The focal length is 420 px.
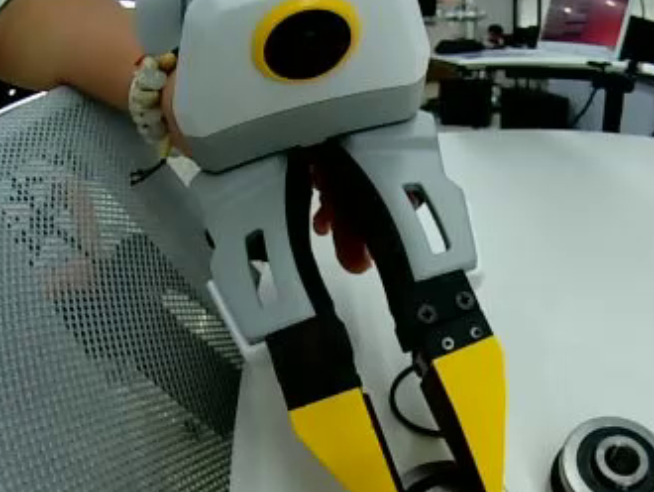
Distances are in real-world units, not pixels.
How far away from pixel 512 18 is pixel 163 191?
5.153m

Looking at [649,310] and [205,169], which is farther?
[649,310]

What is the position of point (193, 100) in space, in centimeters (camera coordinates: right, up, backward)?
(-3.8, 4.1, -10.6)

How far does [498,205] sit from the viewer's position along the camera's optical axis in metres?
0.318

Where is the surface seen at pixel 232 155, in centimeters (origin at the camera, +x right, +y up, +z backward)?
(-3.0, 2.9, -12.7)

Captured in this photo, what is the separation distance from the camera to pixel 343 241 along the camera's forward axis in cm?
17.5

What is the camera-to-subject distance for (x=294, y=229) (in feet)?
0.445

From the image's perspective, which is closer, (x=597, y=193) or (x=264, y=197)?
(x=264, y=197)

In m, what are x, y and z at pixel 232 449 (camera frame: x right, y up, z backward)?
(-0.045, -0.083, -0.163)

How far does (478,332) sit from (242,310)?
0.225ft

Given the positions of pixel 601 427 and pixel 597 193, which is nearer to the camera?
pixel 601 427

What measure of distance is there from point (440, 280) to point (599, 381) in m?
0.101

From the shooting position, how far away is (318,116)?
0.120 meters

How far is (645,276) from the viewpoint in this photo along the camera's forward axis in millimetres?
208

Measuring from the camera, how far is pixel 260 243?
0.435ft

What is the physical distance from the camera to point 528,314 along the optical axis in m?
0.197

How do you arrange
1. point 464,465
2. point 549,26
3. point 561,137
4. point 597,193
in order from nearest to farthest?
point 464,465
point 597,193
point 561,137
point 549,26

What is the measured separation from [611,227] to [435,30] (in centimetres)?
394.7

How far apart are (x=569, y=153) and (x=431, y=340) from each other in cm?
43.1

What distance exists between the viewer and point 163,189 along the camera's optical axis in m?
0.249

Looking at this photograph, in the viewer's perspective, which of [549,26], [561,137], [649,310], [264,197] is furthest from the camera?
[549,26]

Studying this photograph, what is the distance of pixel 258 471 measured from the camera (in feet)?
0.492

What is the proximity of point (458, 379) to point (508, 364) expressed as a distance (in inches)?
3.13
